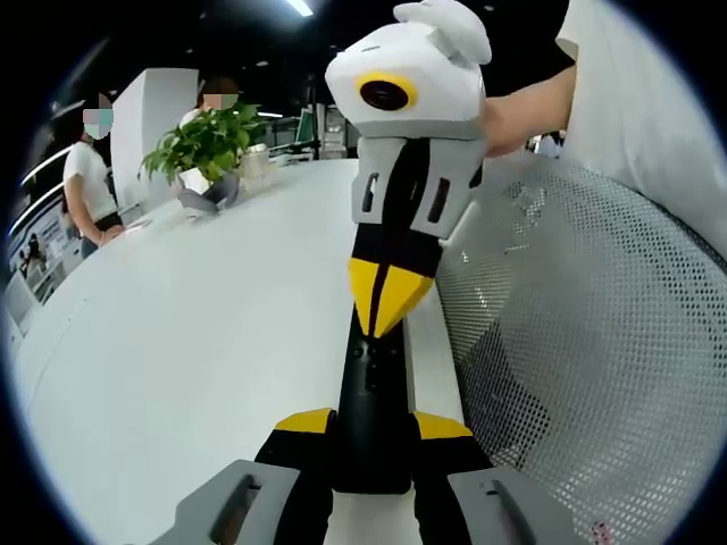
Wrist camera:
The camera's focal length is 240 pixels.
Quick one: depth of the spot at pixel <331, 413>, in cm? Approximately 10.2 centimetres.
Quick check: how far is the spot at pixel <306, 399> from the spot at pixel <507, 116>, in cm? Roughly 23.3 centimetres.
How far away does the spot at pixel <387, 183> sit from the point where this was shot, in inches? Roughly 5.5 inches from the viewpoint.
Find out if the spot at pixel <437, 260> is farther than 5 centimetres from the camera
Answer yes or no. Yes
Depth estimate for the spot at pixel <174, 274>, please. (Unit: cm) About 25.2 centimetres.
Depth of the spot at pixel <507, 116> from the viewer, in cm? Roughly 11.2 centimetres from the viewpoint.
